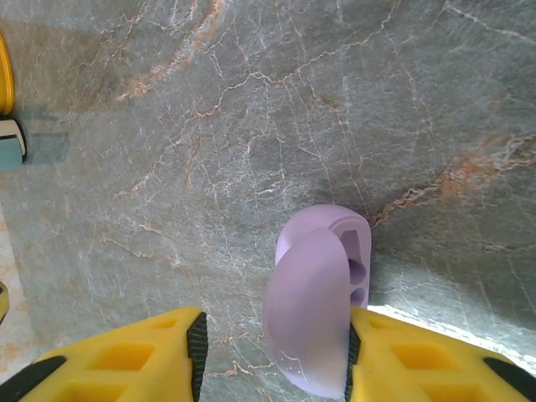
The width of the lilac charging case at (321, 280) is 2.1 cm.
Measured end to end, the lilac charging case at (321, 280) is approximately 5.2 cm.
